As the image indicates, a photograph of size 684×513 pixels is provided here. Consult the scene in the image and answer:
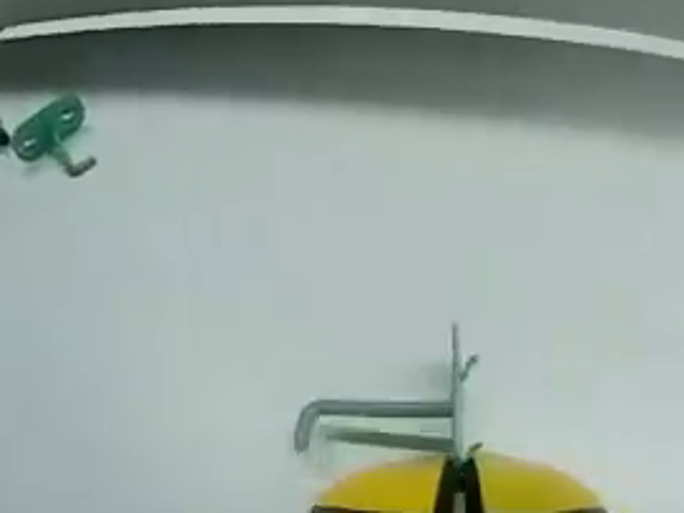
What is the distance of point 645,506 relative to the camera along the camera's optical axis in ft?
0.358

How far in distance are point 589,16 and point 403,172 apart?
0.144 meters

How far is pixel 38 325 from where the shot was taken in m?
0.176

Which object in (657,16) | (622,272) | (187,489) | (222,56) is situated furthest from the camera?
(222,56)

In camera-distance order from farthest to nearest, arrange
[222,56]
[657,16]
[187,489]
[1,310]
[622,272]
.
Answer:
[222,56], [657,16], [1,310], [622,272], [187,489]

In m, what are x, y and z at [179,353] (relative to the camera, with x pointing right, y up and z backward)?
(-0.052, -0.031, -0.162)

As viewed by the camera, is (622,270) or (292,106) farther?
(292,106)

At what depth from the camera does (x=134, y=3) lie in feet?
1.055

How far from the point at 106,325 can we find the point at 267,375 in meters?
0.064

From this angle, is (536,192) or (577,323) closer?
(577,323)

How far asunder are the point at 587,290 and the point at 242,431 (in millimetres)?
112

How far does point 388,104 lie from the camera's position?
231 millimetres

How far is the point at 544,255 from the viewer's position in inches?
6.52

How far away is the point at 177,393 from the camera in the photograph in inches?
6.02

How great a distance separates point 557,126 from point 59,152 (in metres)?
0.240

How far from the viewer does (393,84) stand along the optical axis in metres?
0.241

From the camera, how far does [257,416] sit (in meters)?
0.145

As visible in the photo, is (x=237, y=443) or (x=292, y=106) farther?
(x=292, y=106)

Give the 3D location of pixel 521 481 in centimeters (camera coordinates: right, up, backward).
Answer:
(3.4, -4.6, -9.5)

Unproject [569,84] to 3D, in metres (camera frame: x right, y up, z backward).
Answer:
(0.107, 0.082, -0.226)

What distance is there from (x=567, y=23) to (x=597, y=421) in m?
0.212

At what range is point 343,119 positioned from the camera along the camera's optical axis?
22.7 cm

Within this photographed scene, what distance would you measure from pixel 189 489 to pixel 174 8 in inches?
11.70
